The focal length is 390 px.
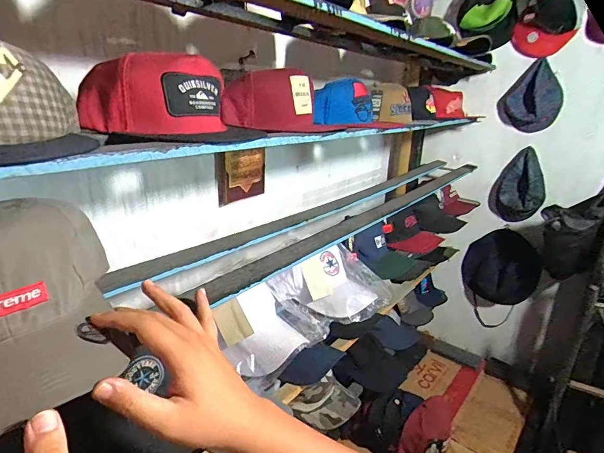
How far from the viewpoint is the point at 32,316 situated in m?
0.320

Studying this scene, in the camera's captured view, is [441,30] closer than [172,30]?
No

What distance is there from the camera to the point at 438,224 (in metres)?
1.295

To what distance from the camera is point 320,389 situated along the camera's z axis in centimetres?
98.4

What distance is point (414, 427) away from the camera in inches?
42.64

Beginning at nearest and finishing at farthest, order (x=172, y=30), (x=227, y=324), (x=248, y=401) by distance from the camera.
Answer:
(x=248, y=401) < (x=227, y=324) < (x=172, y=30)

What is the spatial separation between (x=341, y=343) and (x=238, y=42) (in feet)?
2.421

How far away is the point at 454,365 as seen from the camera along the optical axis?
5.051 ft

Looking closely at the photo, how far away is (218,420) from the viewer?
33.3cm

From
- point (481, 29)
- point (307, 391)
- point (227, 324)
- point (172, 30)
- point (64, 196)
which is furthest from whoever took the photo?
point (481, 29)

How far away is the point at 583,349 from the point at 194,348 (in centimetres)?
120.3

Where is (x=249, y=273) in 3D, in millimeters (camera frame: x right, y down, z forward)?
(-72, 64, 538)

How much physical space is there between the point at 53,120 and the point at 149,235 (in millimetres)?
458

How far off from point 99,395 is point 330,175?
1.074 metres

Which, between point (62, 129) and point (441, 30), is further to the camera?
point (441, 30)

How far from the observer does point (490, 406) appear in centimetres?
138.2

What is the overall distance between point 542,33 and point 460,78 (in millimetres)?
280

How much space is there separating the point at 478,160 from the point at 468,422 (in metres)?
0.911

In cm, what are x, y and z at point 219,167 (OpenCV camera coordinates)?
(-18.9, -13.6, 90.3)

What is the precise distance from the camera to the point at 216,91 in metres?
0.532

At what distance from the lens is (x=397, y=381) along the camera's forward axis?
1.225m

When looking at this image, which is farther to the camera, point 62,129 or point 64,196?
point 64,196

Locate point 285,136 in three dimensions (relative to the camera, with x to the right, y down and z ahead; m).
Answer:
(-0.023, -0.127, 0.557)
